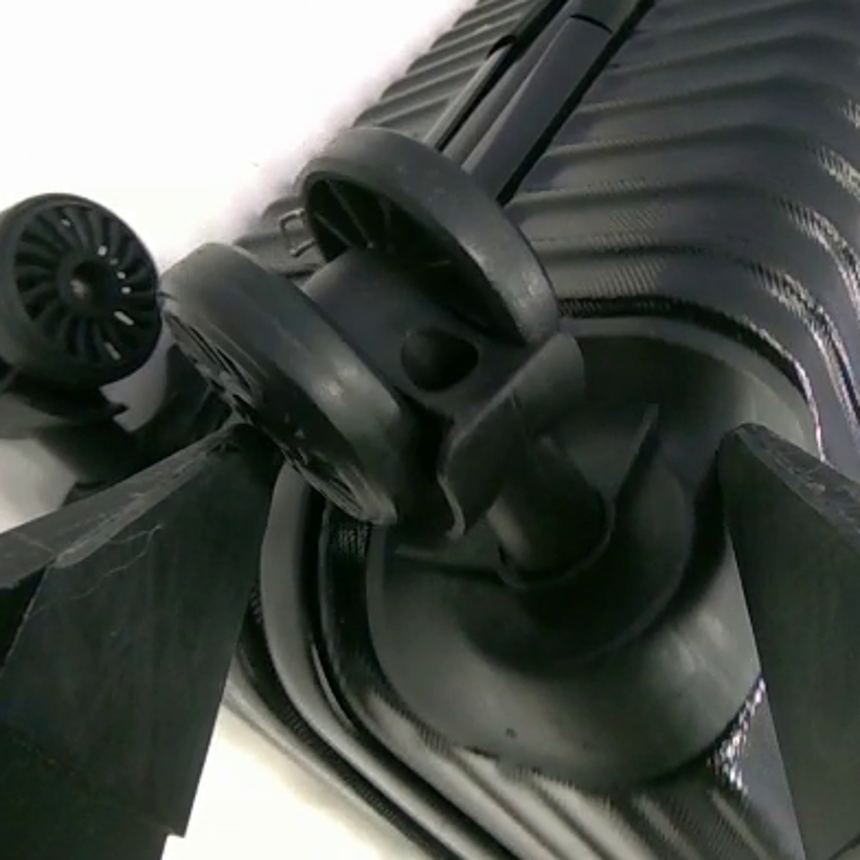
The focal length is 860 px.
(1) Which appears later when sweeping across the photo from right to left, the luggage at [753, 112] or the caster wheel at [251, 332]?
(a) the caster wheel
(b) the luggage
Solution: (a) the caster wheel
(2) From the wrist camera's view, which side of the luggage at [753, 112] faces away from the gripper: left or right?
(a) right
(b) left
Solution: (a) right
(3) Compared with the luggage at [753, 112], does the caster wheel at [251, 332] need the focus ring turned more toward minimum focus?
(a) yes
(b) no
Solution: (a) yes
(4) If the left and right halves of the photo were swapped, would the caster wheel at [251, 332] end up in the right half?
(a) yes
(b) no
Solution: (a) yes
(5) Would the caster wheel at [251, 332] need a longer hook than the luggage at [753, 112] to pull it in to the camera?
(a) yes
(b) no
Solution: (b) no
